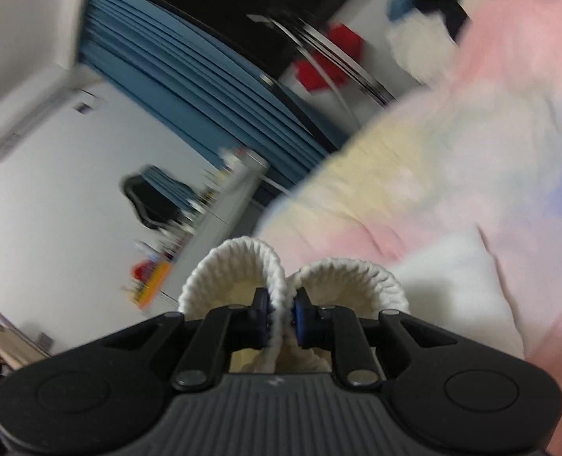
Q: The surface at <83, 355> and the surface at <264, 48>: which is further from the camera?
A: the surface at <264, 48>
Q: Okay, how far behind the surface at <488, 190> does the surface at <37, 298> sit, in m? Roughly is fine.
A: 1.2m
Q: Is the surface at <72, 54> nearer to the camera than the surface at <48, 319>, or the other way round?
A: the surface at <48, 319>
